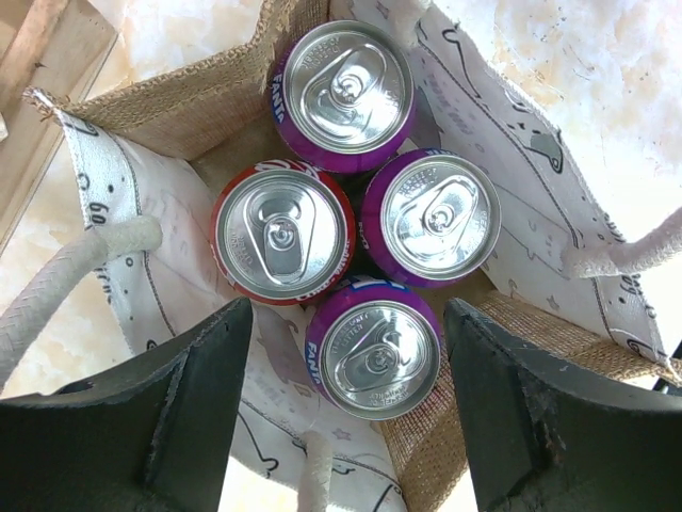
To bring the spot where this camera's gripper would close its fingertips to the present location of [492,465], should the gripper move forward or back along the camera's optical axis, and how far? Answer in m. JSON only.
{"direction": "back", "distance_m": 0.051}

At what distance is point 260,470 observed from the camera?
0.478ft

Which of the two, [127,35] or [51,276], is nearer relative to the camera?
[51,276]

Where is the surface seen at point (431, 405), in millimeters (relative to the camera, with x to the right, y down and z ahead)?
(38, 68, 189)

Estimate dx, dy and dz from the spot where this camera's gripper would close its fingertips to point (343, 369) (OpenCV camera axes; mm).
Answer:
(-2, 30, 32)

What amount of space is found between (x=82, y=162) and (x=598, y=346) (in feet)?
0.67

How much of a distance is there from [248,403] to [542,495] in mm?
121

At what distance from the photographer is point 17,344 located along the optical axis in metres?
0.10

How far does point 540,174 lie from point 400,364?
0.10 m

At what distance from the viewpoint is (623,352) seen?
163 millimetres

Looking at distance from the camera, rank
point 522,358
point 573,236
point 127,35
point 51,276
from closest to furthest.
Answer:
point 522,358 → point 51,276 → point 573,236 → point 127,35

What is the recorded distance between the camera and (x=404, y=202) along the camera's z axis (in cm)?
17.7

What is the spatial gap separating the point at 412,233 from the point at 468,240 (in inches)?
1.01

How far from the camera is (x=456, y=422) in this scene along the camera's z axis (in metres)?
0.17

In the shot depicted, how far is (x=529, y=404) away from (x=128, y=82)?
0.29 metres

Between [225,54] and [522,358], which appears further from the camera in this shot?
[225,54]

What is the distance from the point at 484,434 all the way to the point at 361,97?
132mm

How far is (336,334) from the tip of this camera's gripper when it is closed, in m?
0.03

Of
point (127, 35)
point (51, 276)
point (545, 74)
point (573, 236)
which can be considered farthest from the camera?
point (545, 74)

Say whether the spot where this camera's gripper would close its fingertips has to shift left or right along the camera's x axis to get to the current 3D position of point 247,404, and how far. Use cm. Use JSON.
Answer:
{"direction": "left", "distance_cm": 4.1}

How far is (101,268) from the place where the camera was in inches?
5.20

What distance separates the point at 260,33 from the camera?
13.7cm

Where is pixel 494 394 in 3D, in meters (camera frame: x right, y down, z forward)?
(0.035, 0.032, 0.097)

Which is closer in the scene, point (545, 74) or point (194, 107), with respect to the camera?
point (194, 107)

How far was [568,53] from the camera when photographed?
297 millimetres

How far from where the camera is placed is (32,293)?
0.358ft

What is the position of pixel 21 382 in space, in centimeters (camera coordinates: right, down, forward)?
(-21.8, 8.4, 27.7)
